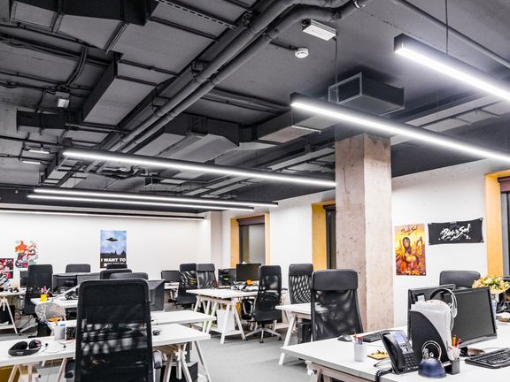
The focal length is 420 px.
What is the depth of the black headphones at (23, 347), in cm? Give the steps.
Edge pixels: (8, 350), (42, 345)
Real span across the view ≈ 25.6 cm
Span in the image = √((42 − 8)² + (350 − 345)²) = 34 px
Depth = focal length × real span / span in the image = 420 × 25.6 / 34 = 316.2 cm
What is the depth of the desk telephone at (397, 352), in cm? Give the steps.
Edge pixels: (392, 330), (407, 372)
Real span across the view ≈ 25.7 cm
Span in the image = √((407 − 392)² + (372 − 330)²) = 45 px
Depth = focal length × real span / span in the image = 420 × 25.7 / 45 = 239.9 cm
